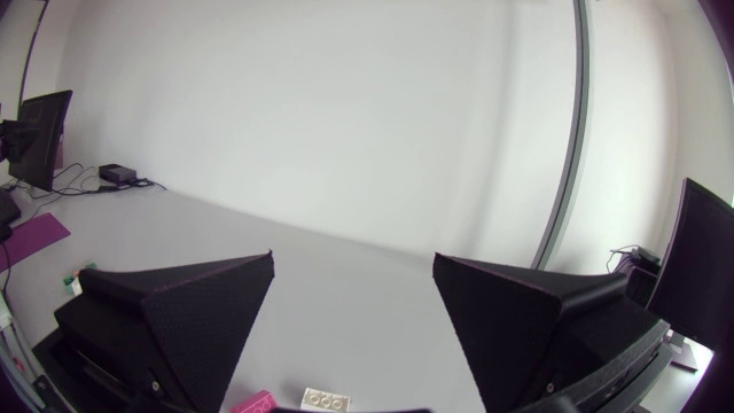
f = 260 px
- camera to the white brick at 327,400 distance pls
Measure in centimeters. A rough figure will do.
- 27 cm
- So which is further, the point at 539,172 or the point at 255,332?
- the point at 539,172
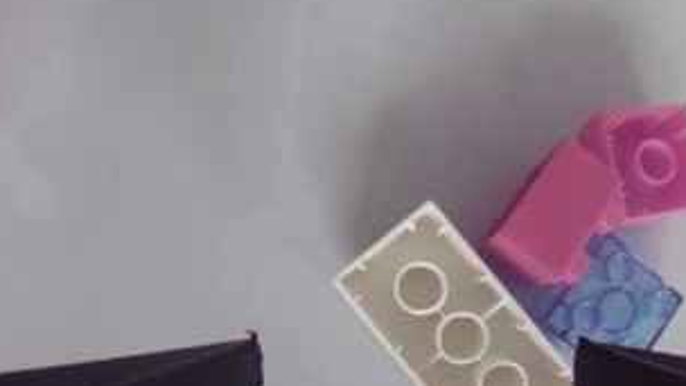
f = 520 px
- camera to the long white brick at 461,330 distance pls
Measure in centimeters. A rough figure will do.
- 12 cm
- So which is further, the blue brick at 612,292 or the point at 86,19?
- the point at 86,19
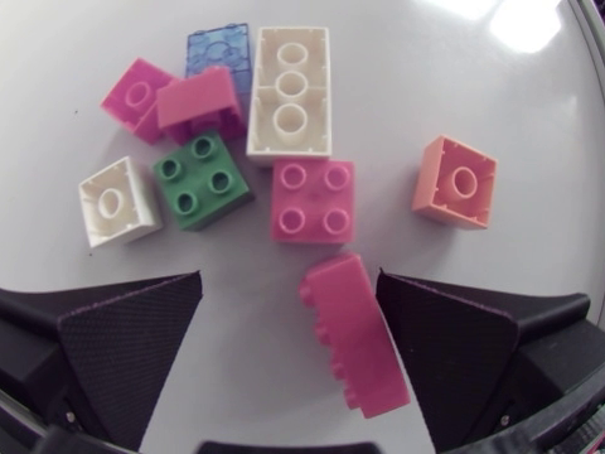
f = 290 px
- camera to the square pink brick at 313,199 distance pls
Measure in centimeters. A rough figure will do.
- 11 cm
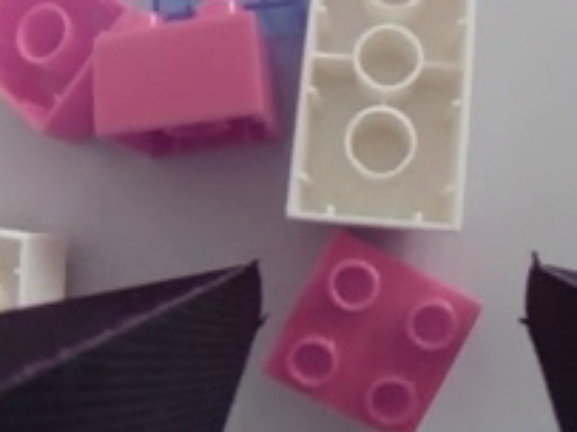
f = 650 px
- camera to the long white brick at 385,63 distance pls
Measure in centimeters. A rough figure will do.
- 12 cm
